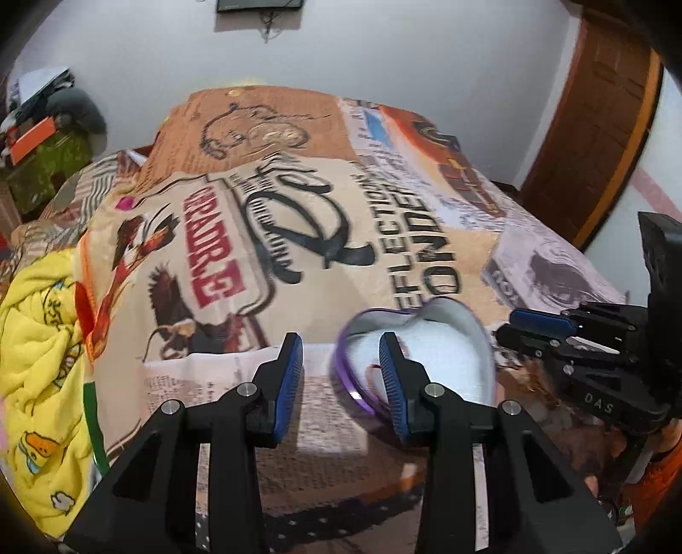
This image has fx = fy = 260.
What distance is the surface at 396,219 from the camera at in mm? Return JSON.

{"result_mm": 245}

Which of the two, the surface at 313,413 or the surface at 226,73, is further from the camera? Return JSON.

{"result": "surface at 226,73"}

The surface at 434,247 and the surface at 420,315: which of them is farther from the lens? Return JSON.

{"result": "surface at 434,247"}

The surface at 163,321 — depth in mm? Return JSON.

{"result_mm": 155}

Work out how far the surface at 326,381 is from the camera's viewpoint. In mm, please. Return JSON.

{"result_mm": 145}

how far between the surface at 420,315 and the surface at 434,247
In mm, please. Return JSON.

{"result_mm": 93}

